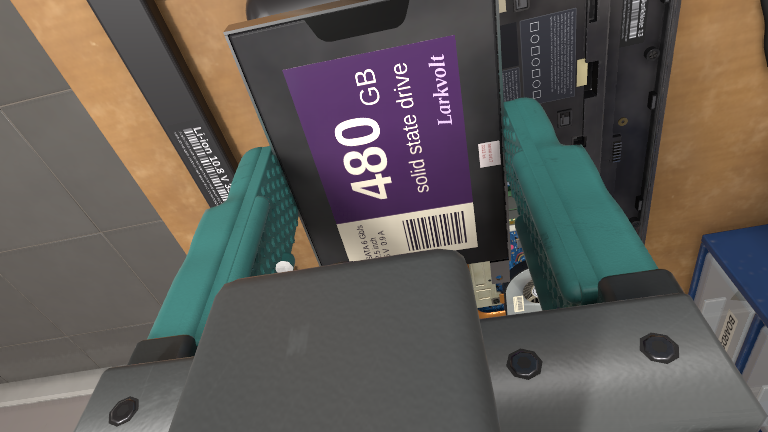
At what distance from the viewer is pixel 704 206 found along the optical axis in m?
0.369

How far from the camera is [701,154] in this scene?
0.339m

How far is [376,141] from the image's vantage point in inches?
5.83

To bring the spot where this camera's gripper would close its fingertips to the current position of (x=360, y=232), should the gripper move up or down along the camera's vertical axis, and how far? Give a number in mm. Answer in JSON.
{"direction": "down", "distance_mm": 24}

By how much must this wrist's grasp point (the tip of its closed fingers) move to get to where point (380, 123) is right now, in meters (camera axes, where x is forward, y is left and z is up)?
(-0.013, 0.004, 0.010)

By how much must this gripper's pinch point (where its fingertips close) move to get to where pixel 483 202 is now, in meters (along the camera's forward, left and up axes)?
(0.007, -0.031, -0.014)

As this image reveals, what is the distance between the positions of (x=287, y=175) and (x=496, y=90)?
7.0 centimetres

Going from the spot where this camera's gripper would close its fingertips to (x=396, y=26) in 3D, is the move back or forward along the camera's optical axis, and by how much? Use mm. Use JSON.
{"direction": "back", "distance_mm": 32}

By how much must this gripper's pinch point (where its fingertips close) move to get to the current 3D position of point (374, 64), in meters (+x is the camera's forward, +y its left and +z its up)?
(-0.025, 0.005, 0.024)

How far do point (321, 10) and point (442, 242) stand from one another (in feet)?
0.293

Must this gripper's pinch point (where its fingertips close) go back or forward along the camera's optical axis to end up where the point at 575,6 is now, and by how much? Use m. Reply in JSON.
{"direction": "forward", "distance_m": 0.092}

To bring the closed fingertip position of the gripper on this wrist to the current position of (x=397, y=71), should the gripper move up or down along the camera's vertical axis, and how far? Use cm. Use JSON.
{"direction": "up", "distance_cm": 2.2}

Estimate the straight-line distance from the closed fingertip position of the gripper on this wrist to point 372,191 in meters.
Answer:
0.012

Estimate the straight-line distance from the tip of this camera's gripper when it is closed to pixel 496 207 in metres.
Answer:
0.040

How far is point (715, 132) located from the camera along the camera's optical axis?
0.327 metres

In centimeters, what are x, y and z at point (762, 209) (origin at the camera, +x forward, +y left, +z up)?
(37.1, -29.2, 0.5)

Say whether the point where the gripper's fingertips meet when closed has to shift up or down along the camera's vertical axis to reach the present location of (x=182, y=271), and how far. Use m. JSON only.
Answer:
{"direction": "down", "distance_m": 0.031}

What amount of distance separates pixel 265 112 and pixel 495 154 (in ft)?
0.235

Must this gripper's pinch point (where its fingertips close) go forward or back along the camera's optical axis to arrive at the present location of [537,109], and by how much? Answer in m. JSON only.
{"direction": "back", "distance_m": 0.022}

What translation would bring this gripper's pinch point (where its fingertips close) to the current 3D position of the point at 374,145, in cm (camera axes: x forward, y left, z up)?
(-0.8, 0.6, 0.4)
